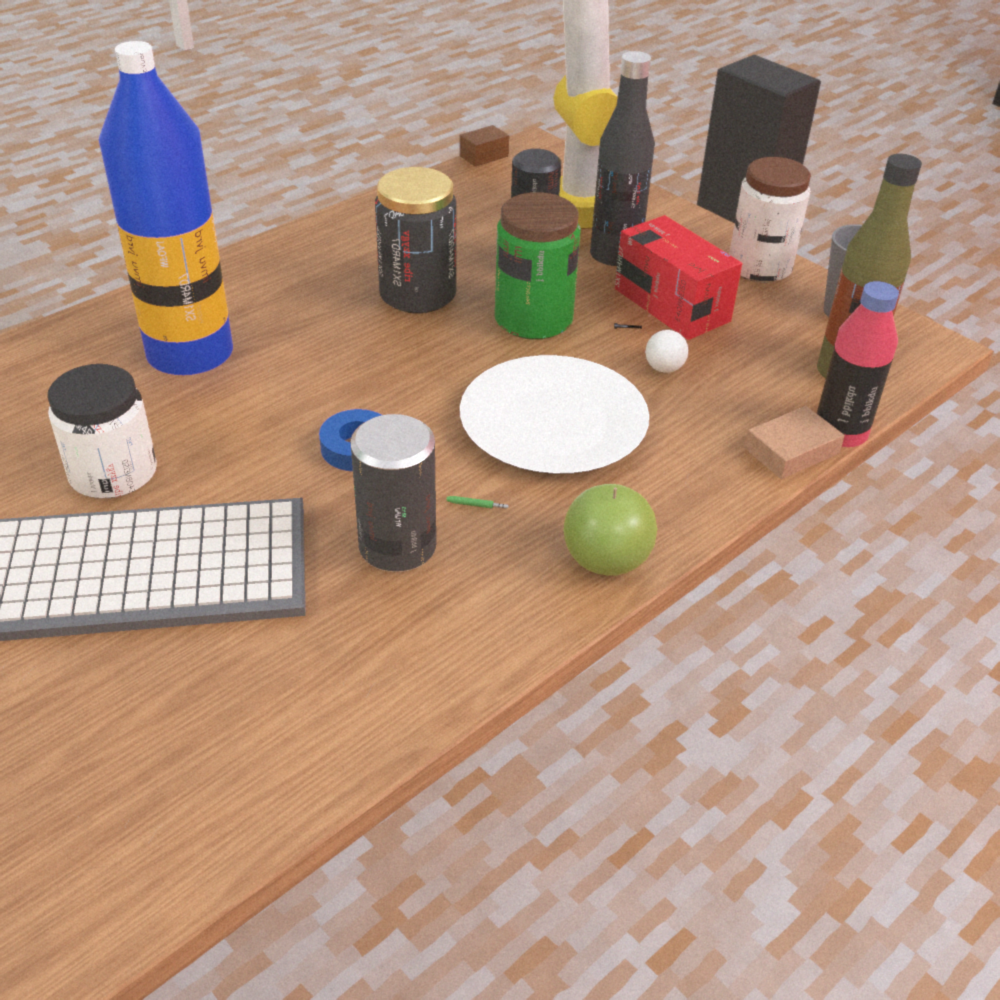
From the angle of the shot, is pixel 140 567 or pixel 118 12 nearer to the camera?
pixel 140 567

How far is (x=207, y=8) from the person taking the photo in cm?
407.2

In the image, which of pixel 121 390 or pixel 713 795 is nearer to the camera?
pixel 121 390

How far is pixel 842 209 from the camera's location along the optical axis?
3.124 meters

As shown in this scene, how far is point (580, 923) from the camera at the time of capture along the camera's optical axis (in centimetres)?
160.5

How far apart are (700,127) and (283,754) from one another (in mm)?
3033

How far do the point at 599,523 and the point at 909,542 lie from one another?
1428mm

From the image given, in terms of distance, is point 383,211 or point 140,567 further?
point 383,211

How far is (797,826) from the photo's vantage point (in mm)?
1726

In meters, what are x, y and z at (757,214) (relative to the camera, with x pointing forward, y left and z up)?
(1.266, -0.280, 0.311)

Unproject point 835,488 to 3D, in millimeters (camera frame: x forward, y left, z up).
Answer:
(2288, -660, 23)

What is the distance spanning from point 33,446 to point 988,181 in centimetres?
295.9

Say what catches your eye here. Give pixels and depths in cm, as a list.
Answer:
- jar [770,218]: 126.2 cm
- box [677,276]: 120.7 cm

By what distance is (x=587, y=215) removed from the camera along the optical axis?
138.5 centimetres

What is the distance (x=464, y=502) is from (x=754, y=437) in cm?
28.0

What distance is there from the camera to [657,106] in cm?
357.4

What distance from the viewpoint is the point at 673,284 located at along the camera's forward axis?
3.993 feet

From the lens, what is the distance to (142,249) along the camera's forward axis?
107.1 cm
